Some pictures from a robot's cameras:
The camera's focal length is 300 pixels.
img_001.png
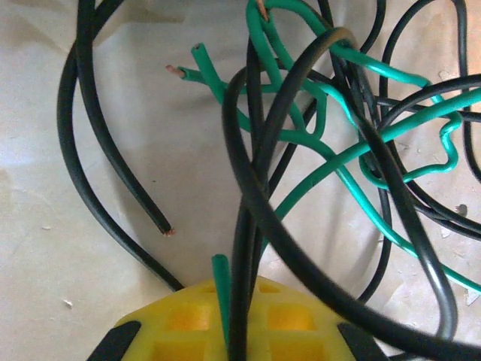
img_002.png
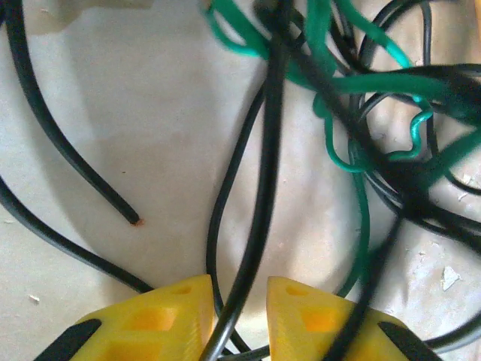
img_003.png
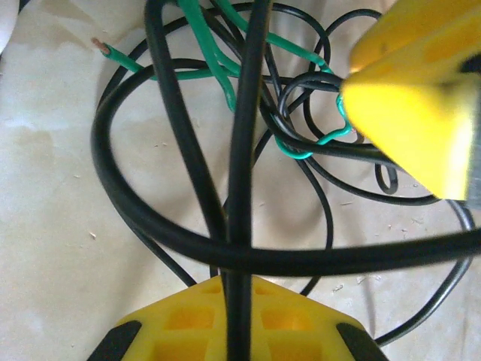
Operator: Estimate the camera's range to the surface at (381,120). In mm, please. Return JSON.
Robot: {"answer_mm": 74}
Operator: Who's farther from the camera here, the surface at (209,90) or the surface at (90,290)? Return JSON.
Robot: {"answer": "surface at (209,90)"}
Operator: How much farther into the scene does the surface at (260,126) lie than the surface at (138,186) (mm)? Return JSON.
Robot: {"answer_mm": 26}
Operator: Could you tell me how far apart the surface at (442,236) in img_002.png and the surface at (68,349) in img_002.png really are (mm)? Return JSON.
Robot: {"answer_mm": 176}
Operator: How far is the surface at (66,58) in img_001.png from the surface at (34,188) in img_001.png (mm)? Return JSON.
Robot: {"answer_mm": 35}
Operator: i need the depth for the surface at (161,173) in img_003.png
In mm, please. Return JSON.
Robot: {"answer_mm": 113}
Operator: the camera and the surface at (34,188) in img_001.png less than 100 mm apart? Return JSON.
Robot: {"answer": true}
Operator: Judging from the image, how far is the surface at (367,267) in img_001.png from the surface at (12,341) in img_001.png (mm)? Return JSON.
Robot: {"answer_mm": 122}
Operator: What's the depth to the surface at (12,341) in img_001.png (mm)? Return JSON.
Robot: {"answer_mm": 72}
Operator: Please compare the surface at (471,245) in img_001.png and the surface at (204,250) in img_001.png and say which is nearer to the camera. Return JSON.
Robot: {"answer": "surface at (204,250) in img_001.png"}
